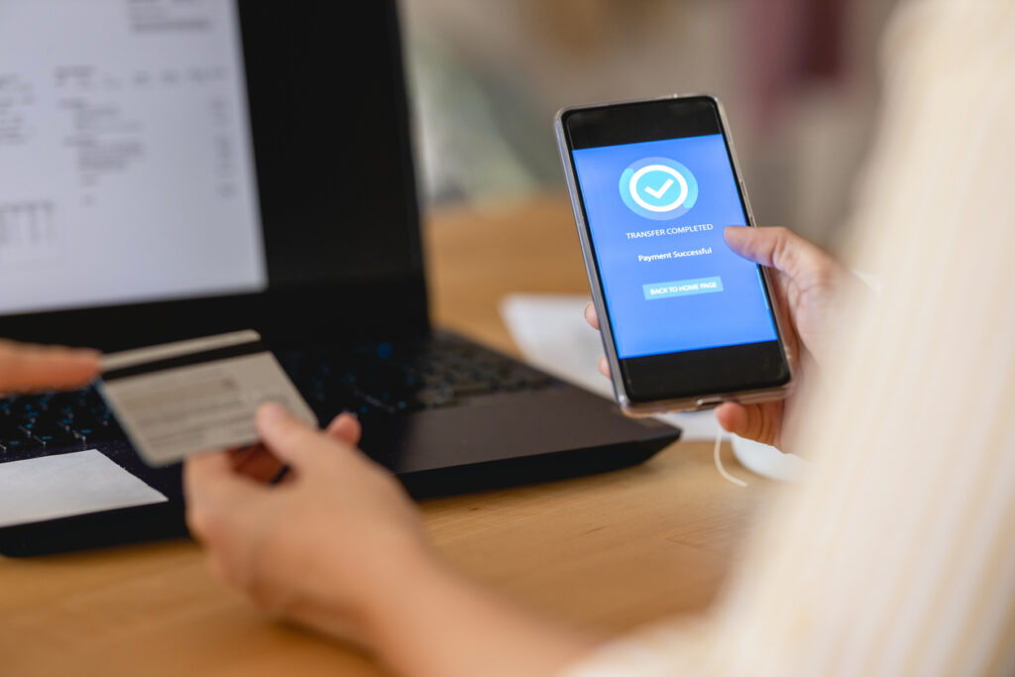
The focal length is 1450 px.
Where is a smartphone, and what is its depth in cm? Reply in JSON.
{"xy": [671, 256], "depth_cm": 72.4}
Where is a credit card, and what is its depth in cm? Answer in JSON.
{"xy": [195, 394], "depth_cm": 60.3}
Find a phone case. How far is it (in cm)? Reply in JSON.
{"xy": [602, 303], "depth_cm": 71.1}
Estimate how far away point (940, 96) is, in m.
0.489
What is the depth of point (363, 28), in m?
0.981
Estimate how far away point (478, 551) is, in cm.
65.5
